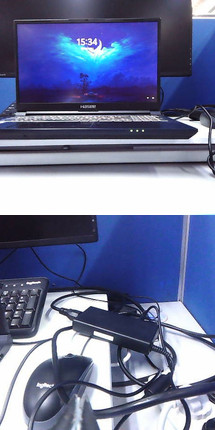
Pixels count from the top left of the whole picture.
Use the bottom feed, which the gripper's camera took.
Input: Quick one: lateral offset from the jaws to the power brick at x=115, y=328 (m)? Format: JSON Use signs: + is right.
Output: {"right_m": 0.027}
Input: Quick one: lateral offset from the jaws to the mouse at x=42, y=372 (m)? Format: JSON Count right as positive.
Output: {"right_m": -0.057}
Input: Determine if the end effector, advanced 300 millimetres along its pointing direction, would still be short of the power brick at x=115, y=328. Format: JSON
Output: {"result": false}
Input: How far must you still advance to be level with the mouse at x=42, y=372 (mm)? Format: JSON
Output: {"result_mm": 110}
